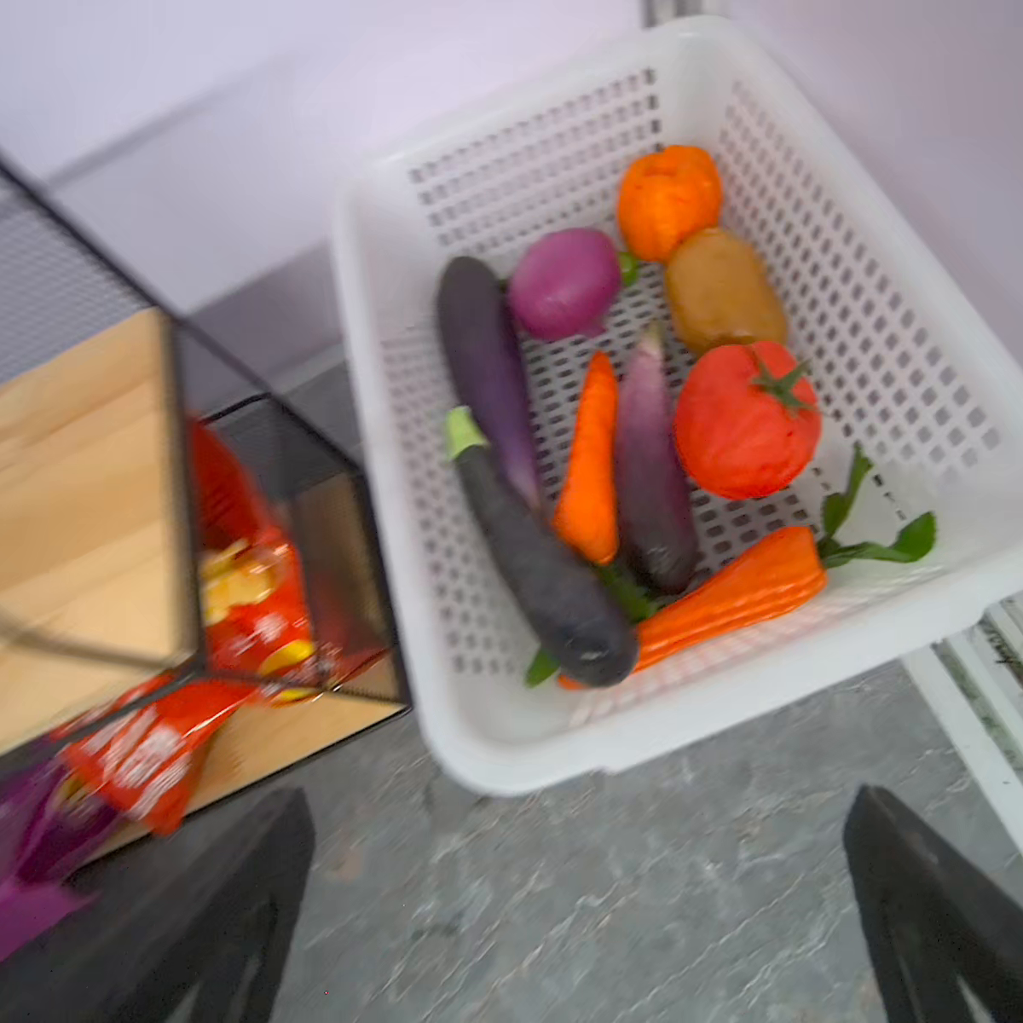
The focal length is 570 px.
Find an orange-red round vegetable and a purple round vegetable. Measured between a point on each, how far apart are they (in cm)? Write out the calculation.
Orange-red round vegetable: pixel (673, 182), depth ≈ 34.5 cm
Purple round vegetable: pixel (570, 279), depth ≈ 34.0 cm
Gap in the image plane ≈ 8.3 cm
Depth gap = 34.5 − 34.0 = 0.5 cm
Distance = √(gap in the image plane² + depth gap²) = √(8.3² + 0.5²) = 8.3 cm
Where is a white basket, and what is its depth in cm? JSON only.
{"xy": [513, 172], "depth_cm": 37.5}
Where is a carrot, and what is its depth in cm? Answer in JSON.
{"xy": [587, 513], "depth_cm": 30.5}
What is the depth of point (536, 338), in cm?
36.2
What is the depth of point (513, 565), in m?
0.272
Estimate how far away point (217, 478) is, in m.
0.305
